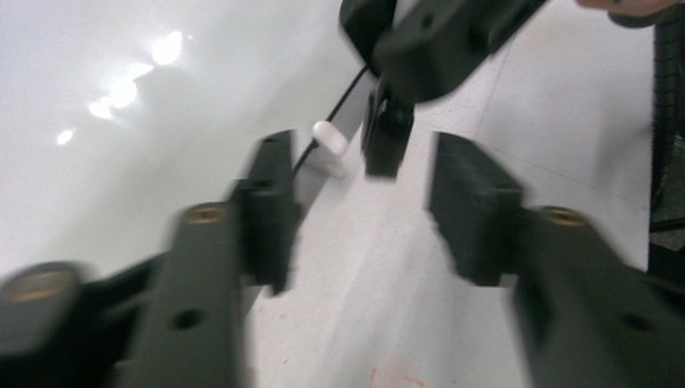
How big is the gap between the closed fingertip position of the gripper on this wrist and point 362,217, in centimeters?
9.8

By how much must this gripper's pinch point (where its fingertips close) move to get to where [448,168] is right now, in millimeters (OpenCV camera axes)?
(24, -2, -11)

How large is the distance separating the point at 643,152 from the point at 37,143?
402 millimetres

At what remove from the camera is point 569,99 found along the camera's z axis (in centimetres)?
25.5

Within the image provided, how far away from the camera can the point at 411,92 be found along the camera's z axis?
0.297 ft

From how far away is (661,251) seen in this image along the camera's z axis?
0.194 metres

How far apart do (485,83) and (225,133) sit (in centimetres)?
19.4

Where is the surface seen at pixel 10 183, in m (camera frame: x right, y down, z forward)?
(-0.202, -0.007, 0.212)

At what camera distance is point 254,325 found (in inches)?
6.78

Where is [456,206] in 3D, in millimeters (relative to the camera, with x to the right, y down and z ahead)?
(30, 3, 91)

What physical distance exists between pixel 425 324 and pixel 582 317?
129 millimetres

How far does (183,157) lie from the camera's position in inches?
8.89

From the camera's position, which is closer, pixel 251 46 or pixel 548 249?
pixel 548 249

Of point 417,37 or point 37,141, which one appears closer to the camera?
point 417,37

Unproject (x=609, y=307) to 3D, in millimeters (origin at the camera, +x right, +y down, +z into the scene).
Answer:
(42, 18, 55)

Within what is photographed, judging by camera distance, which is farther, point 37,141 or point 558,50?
point 558,50

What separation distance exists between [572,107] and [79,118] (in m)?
0.348

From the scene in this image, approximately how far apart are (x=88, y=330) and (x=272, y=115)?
7.87 inches

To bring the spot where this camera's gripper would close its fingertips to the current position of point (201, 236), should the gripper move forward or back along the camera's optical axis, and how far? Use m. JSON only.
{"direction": "back", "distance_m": 0.032}

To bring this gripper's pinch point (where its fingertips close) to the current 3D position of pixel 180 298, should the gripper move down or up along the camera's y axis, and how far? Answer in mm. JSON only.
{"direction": "down", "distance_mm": 22}

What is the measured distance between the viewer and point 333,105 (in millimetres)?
248

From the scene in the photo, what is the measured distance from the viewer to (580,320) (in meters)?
0.055

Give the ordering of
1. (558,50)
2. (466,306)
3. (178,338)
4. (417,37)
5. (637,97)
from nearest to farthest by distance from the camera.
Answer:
(178,338), (417,37), (466,306), (637,97), (558,50)

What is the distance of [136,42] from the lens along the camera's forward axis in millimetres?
283

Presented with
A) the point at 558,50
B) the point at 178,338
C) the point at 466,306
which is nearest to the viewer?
the point at 178,338

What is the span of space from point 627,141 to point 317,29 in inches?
9.56

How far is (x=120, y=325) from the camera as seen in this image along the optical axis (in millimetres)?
66
